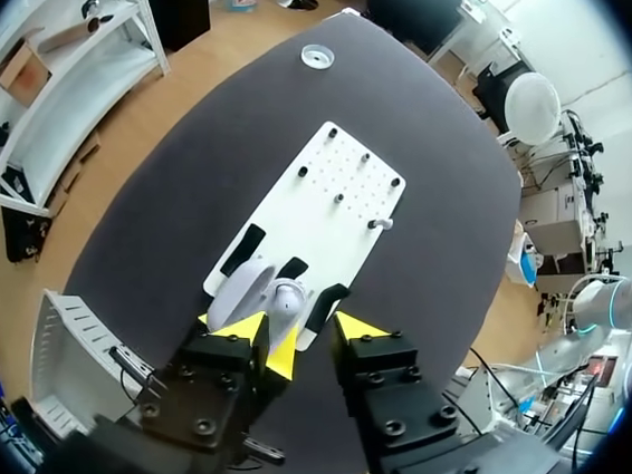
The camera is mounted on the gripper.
So how far is the small white earbud at pixel (289,299) from the case at pixel (241,292)? Round it. Reply in plain English. Answer: Straight line: 0.03 metres.
The small white earbud at pixel (289,299): less than 0.3 metres from camera? (yes/no) Answer: yes
Distance from camera: which is greater, the case at pixel (241,292) or point (154,308)? Reply in plain English. Answer: Looks like point (154,308).
